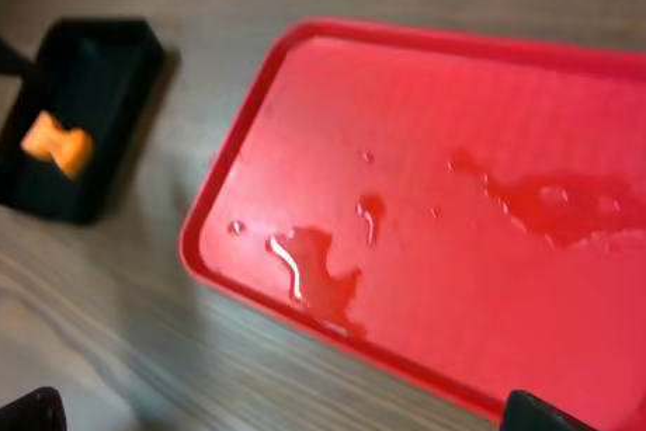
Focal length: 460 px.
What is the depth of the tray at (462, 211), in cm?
39.7
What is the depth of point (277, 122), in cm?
47.5
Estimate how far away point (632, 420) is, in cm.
29.9
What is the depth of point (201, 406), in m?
0.419
